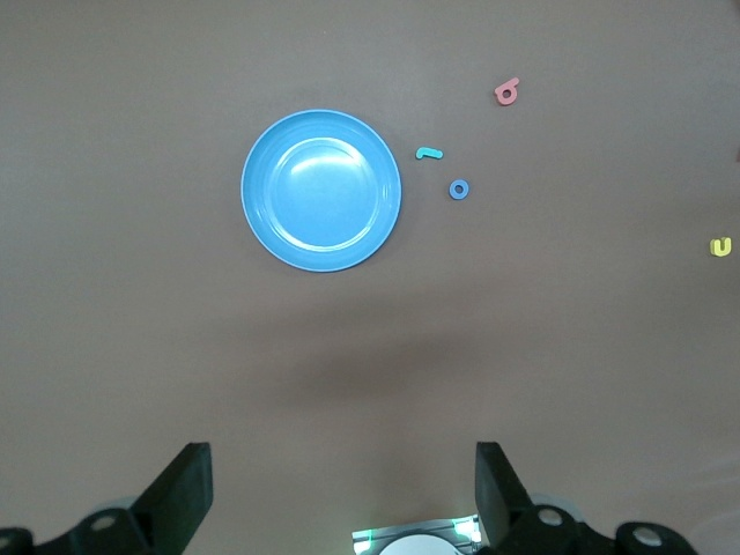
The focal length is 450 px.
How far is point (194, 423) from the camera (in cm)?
63.1
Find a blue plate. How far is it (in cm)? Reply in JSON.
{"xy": [319, 178], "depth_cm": 56.8}
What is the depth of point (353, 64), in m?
0.549
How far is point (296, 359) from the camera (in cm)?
61.6
